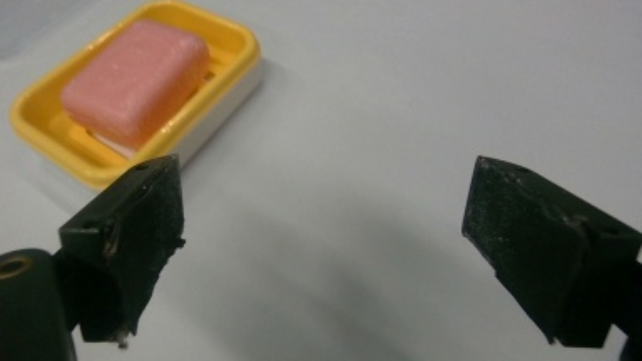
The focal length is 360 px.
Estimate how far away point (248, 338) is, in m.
0.165
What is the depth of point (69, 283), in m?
0.064
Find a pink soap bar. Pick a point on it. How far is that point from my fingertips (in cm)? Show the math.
Where the fingertips would meet: at (315, 181), depth ≈ 11.2 cm
Pink soap bar: at (126, 94), depth ≈ 19.0 cm
Ahead = object depth − fingertip depth = 19.0 − 11.2 = 7.8 cm
Right of the fingertips ≈ -9.3 cm
Down from the fingertips ≈ -4.1 cm
Distance = √(ahead² + right² + down²) = √(7.8² + (-9.3)² + (-4.1)²) = 12.8 cm
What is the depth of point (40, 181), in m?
0.212
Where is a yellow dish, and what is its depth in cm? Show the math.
Location: (44, 127)
Opposite edges: (54, 162), (241, 27)
Size in pixels = √((241 − 54)² + (162 − 27)²) = 231 px
True size ≈ 13.0 cm
Depth = focal length × true size ÷ size in pixels = 360 × 13.0 ÷ 231 = 20.3 cm
